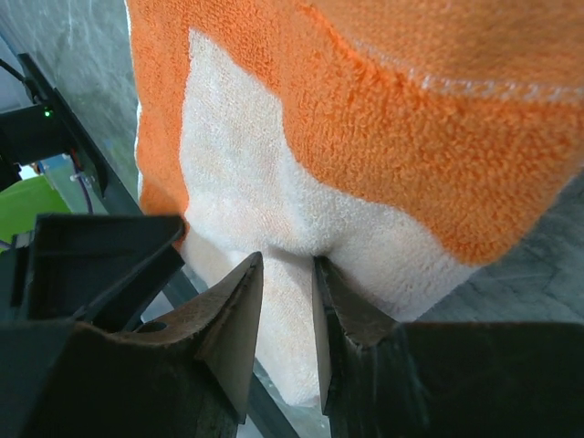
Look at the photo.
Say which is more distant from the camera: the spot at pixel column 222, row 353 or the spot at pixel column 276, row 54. spot at pixel column 276, row 54
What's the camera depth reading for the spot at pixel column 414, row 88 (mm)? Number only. 78
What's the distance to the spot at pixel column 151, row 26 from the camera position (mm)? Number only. 149
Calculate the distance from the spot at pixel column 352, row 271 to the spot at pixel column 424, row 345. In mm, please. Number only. 92
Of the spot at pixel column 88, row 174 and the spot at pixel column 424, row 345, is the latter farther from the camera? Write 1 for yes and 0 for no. 0
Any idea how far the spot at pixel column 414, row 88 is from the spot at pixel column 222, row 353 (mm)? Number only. 71
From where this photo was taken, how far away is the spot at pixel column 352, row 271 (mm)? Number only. 124
